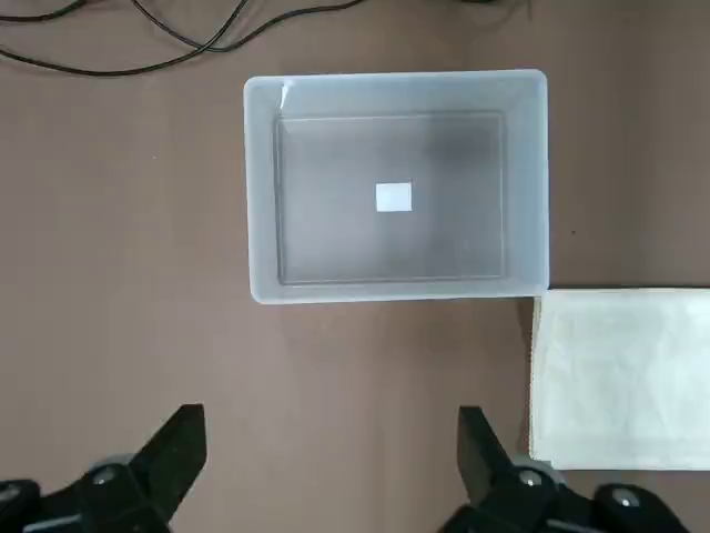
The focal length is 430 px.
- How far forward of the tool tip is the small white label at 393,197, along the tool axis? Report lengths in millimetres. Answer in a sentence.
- Along the tool axis, the small white label at 393,197 sits beyond the tool tip by 422 mm.
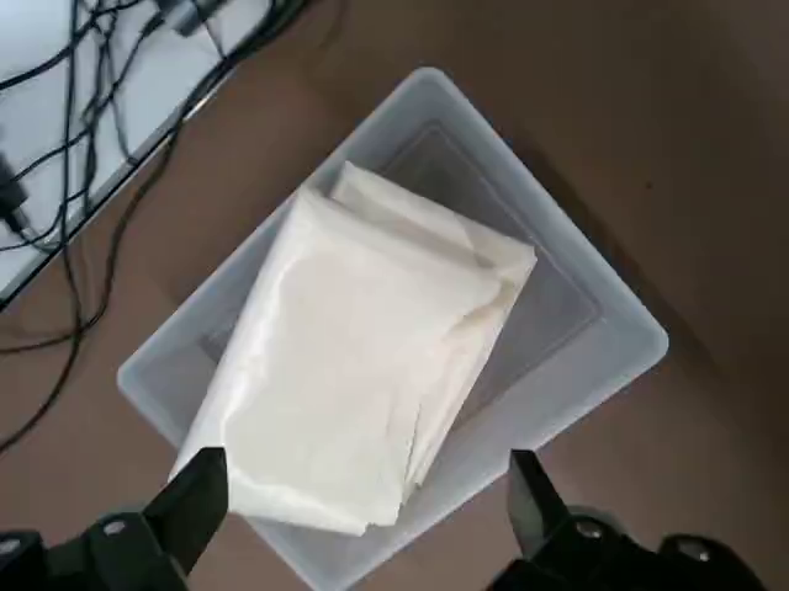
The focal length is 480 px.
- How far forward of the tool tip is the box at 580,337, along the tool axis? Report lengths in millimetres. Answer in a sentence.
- Along the tool axis, the box at 580,337 sits beyond the tool tip by 251 mm.
